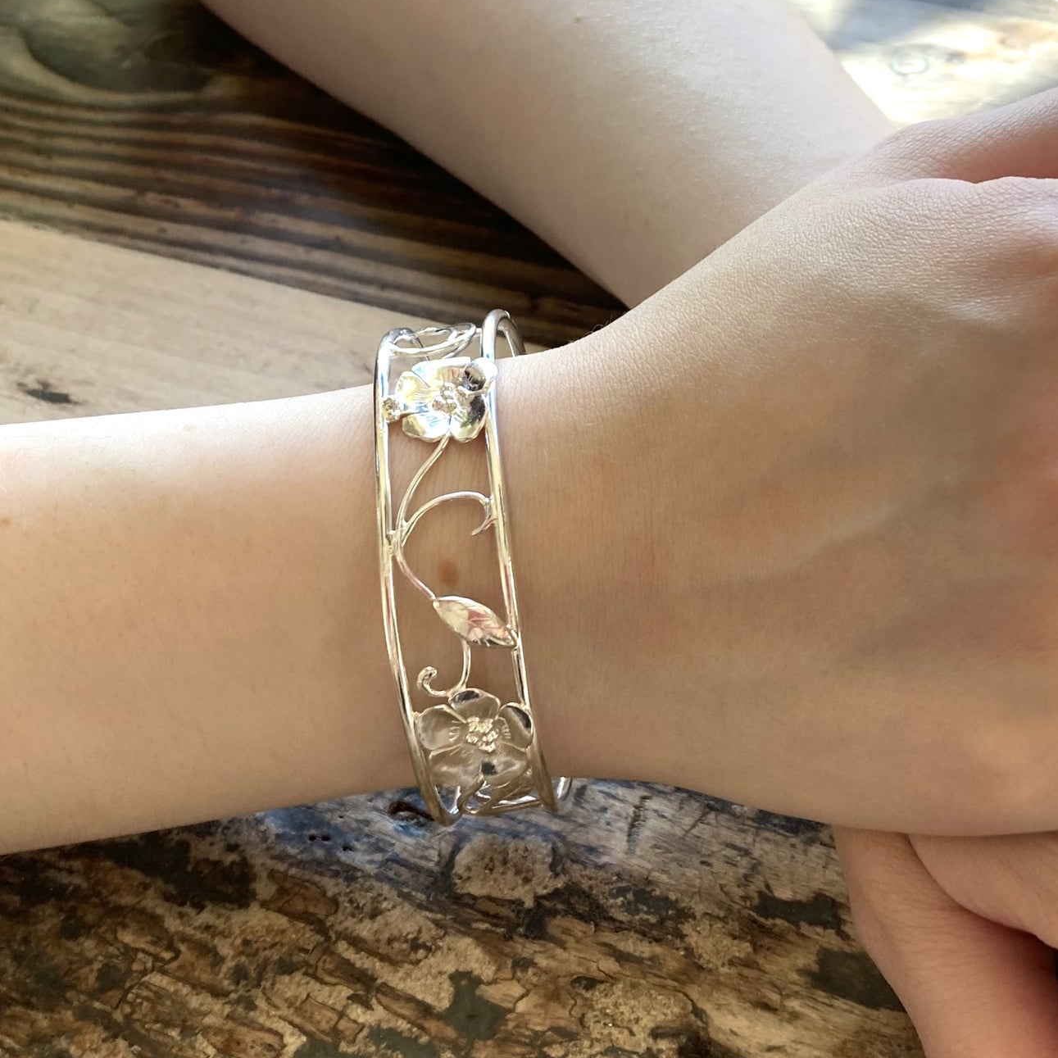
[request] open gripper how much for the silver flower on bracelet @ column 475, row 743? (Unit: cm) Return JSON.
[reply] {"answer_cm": 1.4}
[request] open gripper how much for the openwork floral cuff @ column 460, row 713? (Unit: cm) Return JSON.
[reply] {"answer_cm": 1.5}
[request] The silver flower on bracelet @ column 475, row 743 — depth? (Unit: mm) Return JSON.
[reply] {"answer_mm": 214}
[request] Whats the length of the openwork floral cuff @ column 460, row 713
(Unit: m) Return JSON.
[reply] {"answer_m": 0.056}
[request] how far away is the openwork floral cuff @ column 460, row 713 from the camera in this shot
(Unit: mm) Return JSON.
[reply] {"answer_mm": 213}
